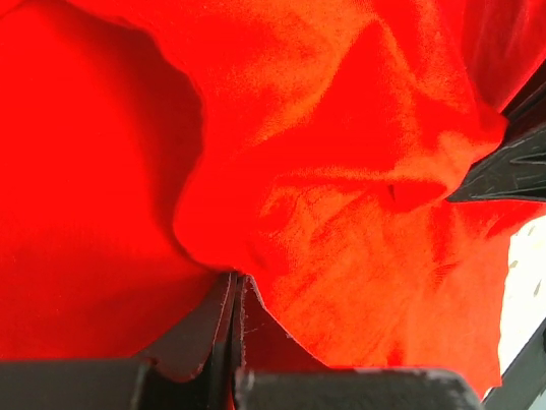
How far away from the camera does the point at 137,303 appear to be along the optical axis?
5.07 inches

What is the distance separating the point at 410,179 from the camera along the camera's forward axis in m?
0.170

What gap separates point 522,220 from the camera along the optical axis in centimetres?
27.6

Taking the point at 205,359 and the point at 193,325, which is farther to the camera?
the point at 193,325

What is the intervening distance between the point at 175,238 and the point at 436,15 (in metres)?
0.135

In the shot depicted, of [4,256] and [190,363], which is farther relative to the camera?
[4,256]

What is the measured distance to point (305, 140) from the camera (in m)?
0.148

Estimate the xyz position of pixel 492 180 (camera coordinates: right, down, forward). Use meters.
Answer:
(0.106, -0.012, 0.194)

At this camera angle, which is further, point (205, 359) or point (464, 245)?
point (464, 245)

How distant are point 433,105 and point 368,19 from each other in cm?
4.7

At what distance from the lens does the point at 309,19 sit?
136 mm

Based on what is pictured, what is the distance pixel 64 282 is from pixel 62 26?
69mm

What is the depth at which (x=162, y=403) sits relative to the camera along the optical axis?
0.042m

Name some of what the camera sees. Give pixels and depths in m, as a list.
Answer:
- red cloth [335, 190]: 0.165 m

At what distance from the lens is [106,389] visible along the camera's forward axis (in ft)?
0.102

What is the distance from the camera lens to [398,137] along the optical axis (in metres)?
0.159

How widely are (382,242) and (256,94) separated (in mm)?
109

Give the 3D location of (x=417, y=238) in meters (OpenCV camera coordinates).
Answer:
(0.078, 0.018, 0.217)
